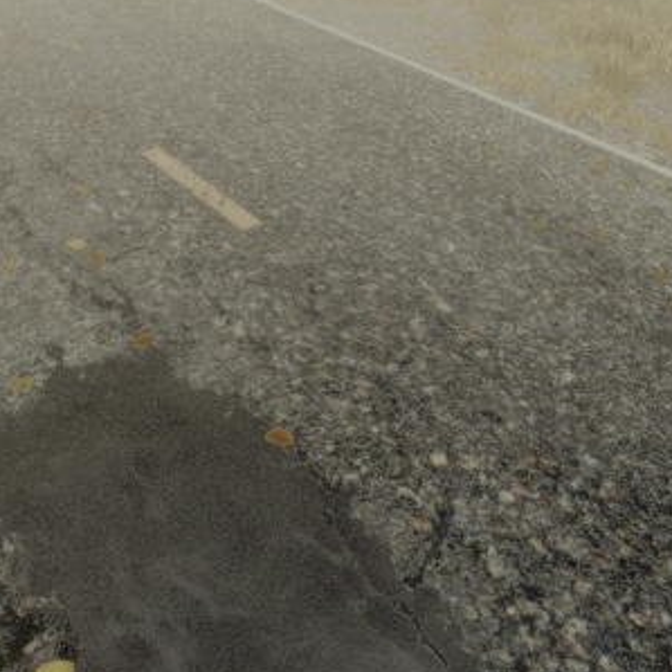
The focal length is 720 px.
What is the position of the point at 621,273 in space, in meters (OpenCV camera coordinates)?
(1.98, -0.44, 5.04)

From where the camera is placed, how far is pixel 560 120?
7.53m

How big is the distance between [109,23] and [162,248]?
197 inches

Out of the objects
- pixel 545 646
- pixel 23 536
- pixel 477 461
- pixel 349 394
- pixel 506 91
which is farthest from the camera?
pixel 506 91

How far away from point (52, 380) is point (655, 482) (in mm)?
3209

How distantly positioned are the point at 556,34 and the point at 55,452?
8750 mm

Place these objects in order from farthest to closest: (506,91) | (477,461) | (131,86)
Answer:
(506,91), (131,86), (477,461)

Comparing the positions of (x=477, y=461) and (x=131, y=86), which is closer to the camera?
(x=477, y=461)

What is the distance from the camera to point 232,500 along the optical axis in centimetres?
341

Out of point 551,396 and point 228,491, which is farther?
point 551,396

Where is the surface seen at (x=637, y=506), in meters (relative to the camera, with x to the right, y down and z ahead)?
(1.43, 0.81, 3.48)

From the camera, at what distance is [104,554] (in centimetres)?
319

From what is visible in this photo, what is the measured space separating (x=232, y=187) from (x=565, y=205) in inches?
104

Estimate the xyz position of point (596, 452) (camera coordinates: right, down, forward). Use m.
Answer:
(1.33, 0.60, 3.73)

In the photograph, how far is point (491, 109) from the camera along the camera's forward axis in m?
7.32

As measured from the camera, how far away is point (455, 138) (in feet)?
21.8

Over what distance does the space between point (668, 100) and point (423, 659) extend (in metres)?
7.44

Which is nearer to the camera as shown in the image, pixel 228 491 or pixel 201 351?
pixel 228 491

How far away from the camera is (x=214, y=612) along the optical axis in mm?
3003

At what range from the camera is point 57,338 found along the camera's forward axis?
423 centimetres

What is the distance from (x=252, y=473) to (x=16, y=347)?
66.9 inches

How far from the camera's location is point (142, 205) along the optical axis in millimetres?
5367

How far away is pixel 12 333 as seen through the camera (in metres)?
4.25
